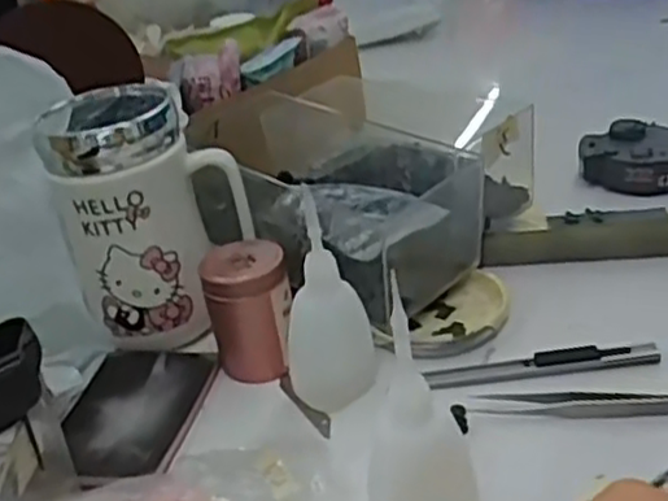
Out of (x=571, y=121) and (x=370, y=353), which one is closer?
(x=370, y=353)

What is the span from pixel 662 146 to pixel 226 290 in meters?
0.324

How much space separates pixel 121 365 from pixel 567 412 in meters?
0.248

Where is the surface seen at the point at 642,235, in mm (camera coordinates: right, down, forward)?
(184, -9, 512)

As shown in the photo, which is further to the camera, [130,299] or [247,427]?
[130,299]

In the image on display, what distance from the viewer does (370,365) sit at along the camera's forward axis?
43.9cm

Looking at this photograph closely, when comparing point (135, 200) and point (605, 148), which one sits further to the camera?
point (605, 148)

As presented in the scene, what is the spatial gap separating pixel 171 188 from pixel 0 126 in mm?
104

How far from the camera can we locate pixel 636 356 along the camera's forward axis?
0.430 metres

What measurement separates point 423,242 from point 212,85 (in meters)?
0.232

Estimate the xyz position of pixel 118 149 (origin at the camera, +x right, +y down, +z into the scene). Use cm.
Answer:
(-11.2, -5.2, 45.4)

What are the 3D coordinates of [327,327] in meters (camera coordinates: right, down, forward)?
(-0.003, 0.038, 0.426)

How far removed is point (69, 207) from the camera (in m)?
0.460

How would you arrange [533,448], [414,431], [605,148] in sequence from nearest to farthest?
1. [414,431]
2. [533,448]
3. [605,148]

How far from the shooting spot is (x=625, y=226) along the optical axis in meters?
0.511

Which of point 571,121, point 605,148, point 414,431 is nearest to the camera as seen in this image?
point 414,431

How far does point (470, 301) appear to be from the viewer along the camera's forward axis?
501mm

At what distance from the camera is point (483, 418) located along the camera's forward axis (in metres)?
0.414

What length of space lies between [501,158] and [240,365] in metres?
0.221

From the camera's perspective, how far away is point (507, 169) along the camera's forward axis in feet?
1.933

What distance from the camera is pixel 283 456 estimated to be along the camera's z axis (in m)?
0.397

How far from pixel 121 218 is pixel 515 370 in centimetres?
21.8

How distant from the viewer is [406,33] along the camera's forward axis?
3.334 feet
